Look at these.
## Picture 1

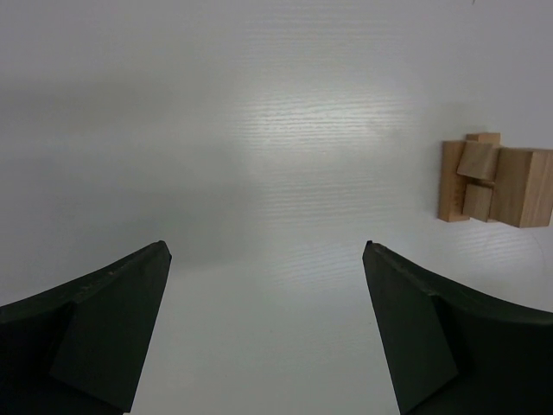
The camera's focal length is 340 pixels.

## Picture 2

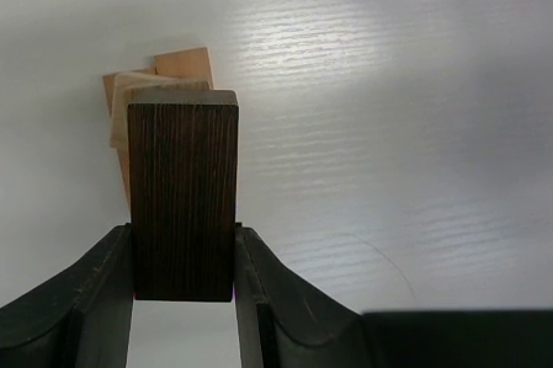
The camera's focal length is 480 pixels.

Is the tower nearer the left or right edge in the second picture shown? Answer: left
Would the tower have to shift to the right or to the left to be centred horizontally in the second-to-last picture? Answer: left
